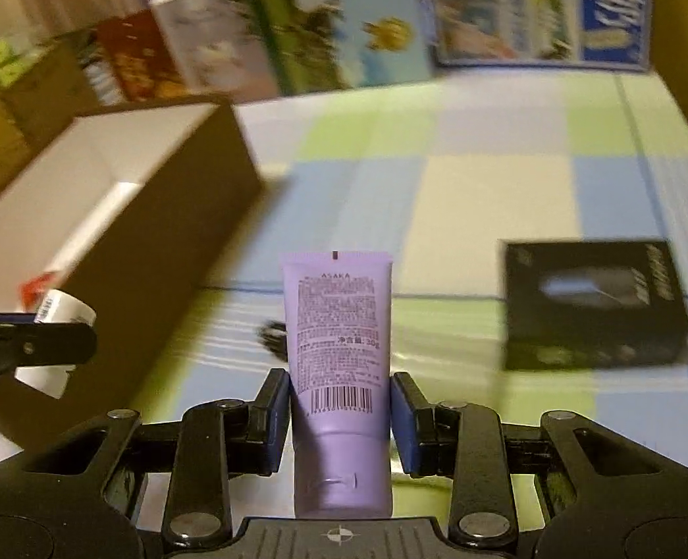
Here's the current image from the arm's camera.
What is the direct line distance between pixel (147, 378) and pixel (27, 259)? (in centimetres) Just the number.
24.9
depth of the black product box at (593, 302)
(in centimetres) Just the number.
27.6
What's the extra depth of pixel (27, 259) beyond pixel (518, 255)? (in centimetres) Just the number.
16.4
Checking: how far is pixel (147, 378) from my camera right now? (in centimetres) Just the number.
37.0
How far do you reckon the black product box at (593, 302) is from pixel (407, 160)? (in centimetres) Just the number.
25.9
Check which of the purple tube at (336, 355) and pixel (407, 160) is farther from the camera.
pixel (407, 160)
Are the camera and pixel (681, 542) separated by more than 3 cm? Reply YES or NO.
YES
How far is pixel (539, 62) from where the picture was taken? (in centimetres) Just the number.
53.7
